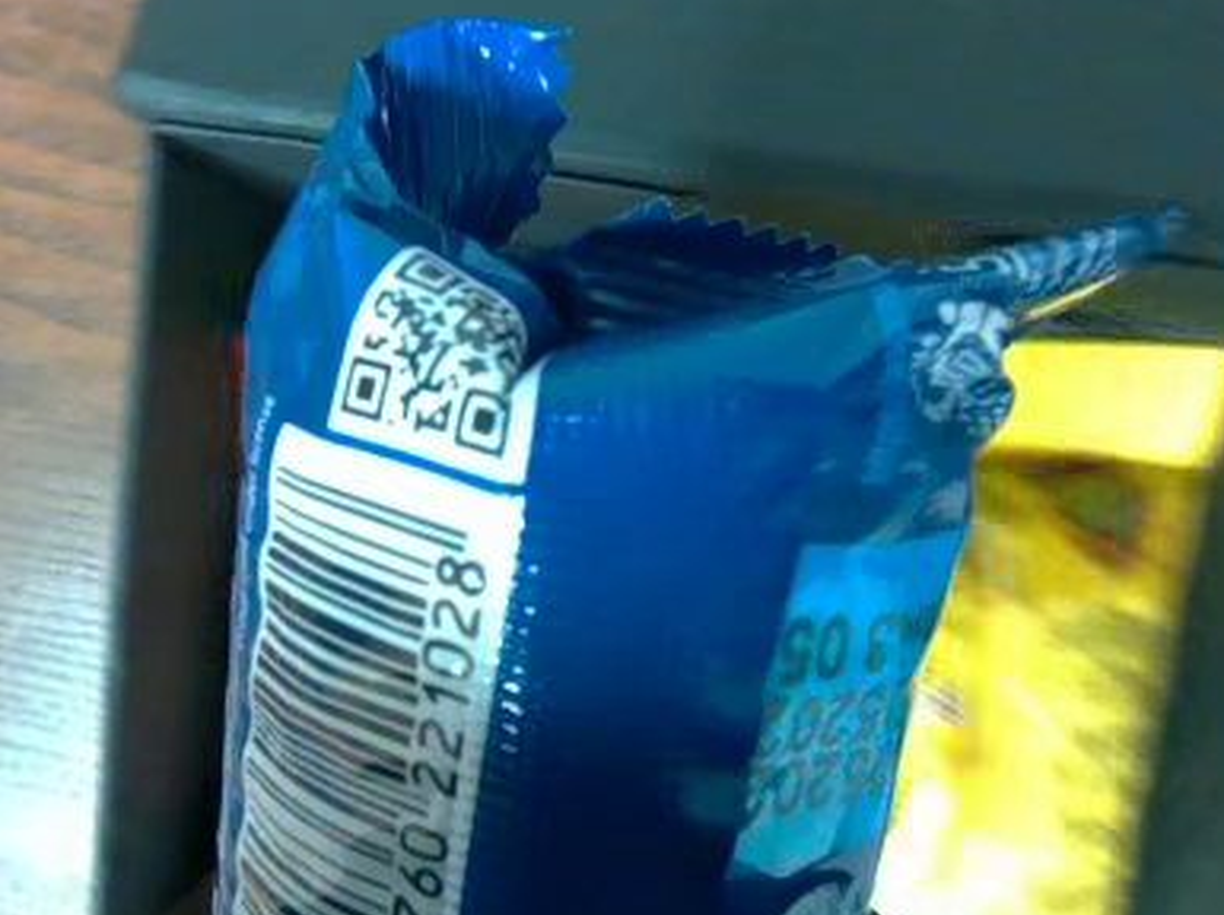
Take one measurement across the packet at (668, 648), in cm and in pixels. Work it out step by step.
True span ≈ 4.4 cm
Edge pixels: (238, 517), (904, 720)
Span in pixels = sqrt((904 - 238)^2 + (720 - 517)^2) = 696 px
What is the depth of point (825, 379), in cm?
5.4
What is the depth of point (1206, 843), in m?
0.185
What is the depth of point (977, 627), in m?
0.178
